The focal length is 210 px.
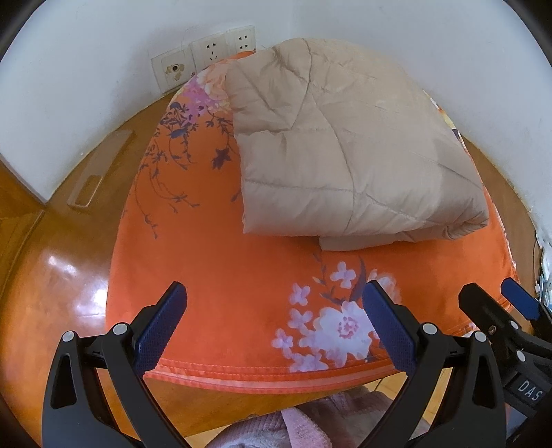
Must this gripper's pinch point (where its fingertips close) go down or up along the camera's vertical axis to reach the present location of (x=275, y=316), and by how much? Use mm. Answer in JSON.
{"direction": "down", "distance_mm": 36}

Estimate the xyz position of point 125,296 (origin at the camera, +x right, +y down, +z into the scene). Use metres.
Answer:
(-0.141, 0.065, 0.159)

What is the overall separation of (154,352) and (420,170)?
0.18m

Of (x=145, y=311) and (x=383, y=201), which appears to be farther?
(x=383, y=201)

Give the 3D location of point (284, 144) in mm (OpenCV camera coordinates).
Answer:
(7, -51, 125)

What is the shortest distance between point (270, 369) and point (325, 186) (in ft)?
0.46

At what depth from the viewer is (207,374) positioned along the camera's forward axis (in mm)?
134

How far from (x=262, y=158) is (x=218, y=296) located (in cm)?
11.4

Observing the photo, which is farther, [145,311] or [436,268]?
[436,268]

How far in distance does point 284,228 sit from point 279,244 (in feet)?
0.17

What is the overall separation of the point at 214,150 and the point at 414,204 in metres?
0.22

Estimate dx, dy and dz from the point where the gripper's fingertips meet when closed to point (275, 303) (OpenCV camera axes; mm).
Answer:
(2, 26, 33)

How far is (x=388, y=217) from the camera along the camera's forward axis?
4.91 inches

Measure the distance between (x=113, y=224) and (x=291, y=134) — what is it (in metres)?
0.23

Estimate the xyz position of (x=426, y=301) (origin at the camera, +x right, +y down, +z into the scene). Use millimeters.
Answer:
(149, 72, 160)

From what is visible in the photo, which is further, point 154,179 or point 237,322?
point 154,179

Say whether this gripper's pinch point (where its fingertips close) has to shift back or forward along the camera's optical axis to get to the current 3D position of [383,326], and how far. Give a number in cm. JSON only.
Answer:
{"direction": "back", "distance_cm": 5.1}

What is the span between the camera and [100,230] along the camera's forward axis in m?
0.21

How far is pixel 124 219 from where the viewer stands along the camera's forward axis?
0.20 meters

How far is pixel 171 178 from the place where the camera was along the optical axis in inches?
8.64

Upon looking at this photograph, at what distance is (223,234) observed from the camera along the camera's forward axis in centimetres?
19.1

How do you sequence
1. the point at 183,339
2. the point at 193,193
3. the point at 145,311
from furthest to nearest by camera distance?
the point at 193,193
the point at 183,339
the point at 145,311

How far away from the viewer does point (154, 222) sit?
7.66 inches

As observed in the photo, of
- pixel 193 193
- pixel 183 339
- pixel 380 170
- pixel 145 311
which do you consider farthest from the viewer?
pixel 193 193

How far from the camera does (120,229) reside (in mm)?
191

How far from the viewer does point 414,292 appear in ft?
0.54

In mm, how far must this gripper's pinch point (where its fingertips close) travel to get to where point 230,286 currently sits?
54
